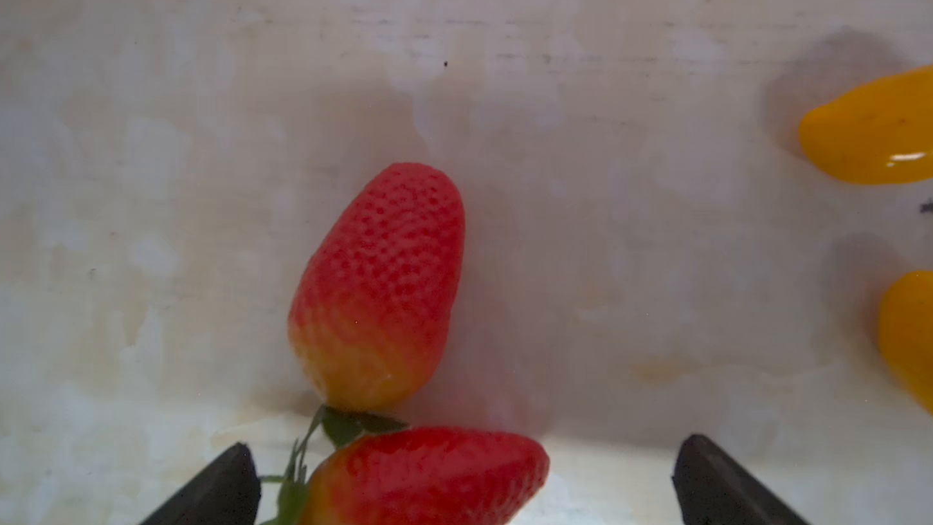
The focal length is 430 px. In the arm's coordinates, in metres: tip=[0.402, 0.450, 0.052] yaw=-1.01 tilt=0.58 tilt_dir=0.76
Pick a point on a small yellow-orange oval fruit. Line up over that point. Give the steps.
Small yellow-orange oval fruit: at (906, 128)
Going straight down, the gripper lands at: (474, 460)
Error right in the picture: about 0.102 m
Error up in the picture: about 0.073 m
Picture right, in the arm's axes = (cos(yaw), sin(yaw)) = (cos(-1.01), sin(-1.01)) = (0.532, -0.847)
Picture up, in the arm's axes = (-sin(yaw), cos(yaw)) = (0.847, 0.532)
Move = error right * picture right + error up * picture up = 0.102 * (0.532, -0.847) + 0.073 * (0.847, 0.532) = (0.116, -0.048) m
Target = tip + move = (0.402, 0.450) + (0.116, -0.048) = (0.518, 0.402) m
Distance to move = sqrt(0.116^2 + (-0.048)^2) = 0.126 m
Lined up to begin with (within 0.02 m)? 0.126 >= 0.02, so no
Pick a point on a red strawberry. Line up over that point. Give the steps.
Red strawberry: at (379, 284)
Going straight down, the gripper lands at: (474, 460)
Error right in the picture: about -0.022 m
Error up in the picture: about 0.038 m
Picture right, in the arm's axes = (cos(yaw), sin(yaw)) = (cos(-1.01), sin(-1.01)) = (0.532, -0.847)
Picture up, in the arm's axes = (-sin(yaw), cos(yaw)) = (0.847, 0.532)
Move = error right * picture right + error up * picture up = -0.022 * (0.532, -0.847) + 0.038 * (0.847, 0.532) = (0.020, 0.039) m
Target = tip + move = (0.402, 0.450) + (0.020, 0.039) = (0.422, 0.489) m
Distance to move = sqrt(0.020^2 + 0.039^2) = 0.044 m
Lined up to begin with (within 0.02 m)? 0.044 >= 0.02, so no
